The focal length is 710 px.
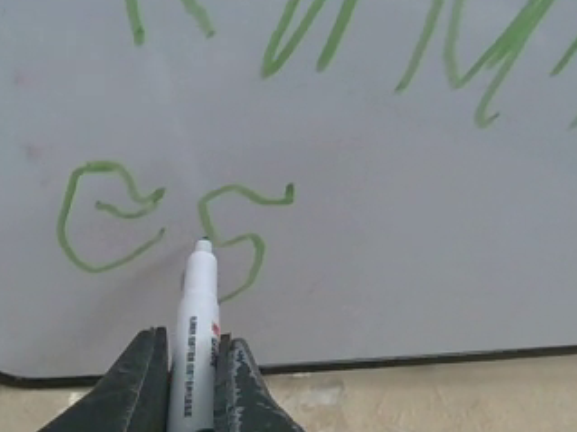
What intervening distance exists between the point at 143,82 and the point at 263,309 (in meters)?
0.092

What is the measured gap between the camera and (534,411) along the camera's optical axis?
0.303 meters

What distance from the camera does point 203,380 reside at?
116 mm

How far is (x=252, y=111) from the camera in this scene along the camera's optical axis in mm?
155

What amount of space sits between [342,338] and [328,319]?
1.4cm

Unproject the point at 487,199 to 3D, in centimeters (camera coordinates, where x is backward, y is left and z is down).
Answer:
(-19.5, -5.3, -0.4)

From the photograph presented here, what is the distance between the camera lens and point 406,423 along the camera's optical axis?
28.0cm

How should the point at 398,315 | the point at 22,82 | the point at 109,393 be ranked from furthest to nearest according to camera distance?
the point at 398,315
the point at 22,82
the point at 109,393

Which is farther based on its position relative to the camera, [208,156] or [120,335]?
[120,335]

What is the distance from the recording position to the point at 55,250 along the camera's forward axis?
0.568 ft

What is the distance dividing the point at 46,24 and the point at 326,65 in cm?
5.7

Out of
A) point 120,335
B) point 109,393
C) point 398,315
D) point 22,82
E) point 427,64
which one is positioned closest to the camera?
point 109,393

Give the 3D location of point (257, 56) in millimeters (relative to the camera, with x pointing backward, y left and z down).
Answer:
(-145, 6, -32)

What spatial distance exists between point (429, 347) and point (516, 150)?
9.2 centimetres

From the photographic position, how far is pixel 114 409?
0.094 m

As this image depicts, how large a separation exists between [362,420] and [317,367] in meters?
0.031

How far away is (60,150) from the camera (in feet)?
0.493

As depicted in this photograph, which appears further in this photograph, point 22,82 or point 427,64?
point 427,64

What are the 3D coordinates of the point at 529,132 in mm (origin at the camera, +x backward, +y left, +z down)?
(-179, -59, -20)

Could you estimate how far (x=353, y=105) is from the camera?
0.526ft

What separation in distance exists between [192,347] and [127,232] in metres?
0.057

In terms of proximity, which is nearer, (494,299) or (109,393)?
(109,393)

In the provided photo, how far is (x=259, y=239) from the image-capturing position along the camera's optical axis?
0.616 ft
